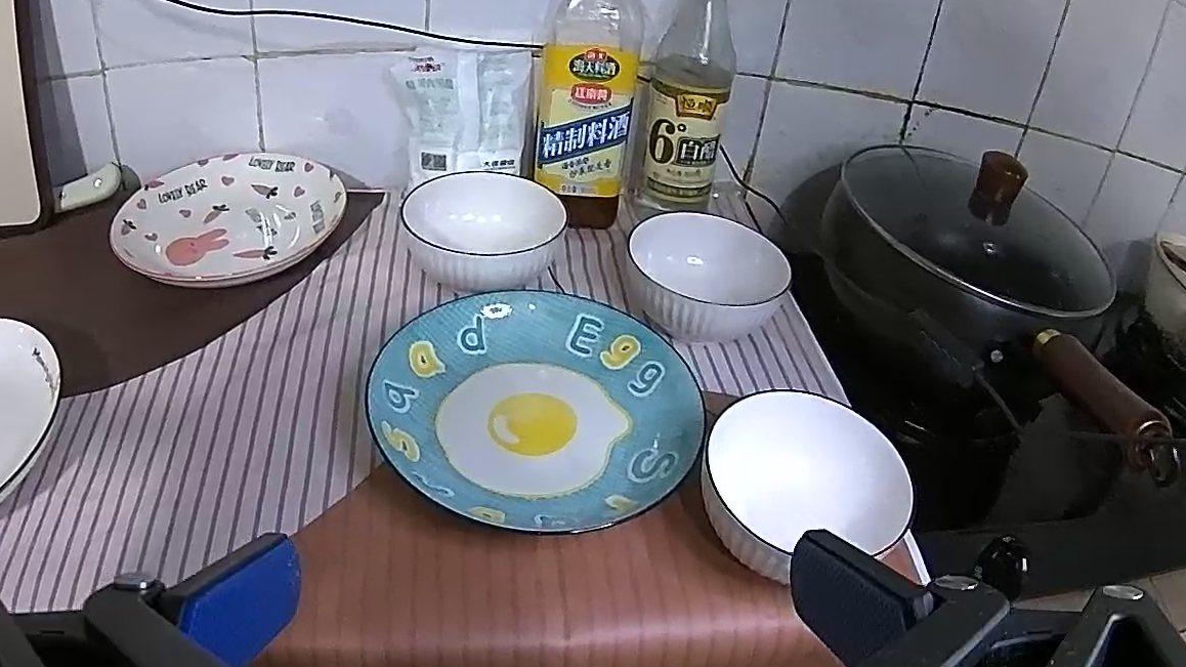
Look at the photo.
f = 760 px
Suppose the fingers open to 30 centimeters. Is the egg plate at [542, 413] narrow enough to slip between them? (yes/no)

Yes.

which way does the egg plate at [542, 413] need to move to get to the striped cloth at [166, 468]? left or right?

Left.

